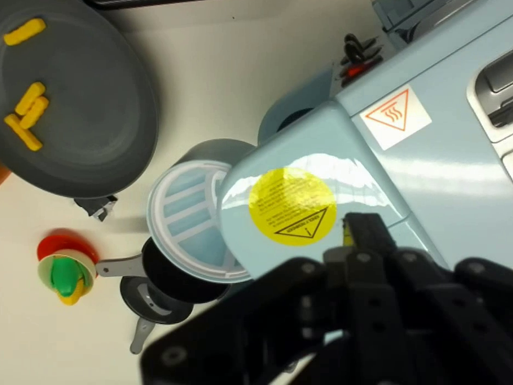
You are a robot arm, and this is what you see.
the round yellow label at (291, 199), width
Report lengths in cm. In reality, the round yellow label at (291, 199) is 6.5 centimetres wide.
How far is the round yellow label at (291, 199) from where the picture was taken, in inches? The round yellow label at (291, 199) is at a depth of 11.4 inches.
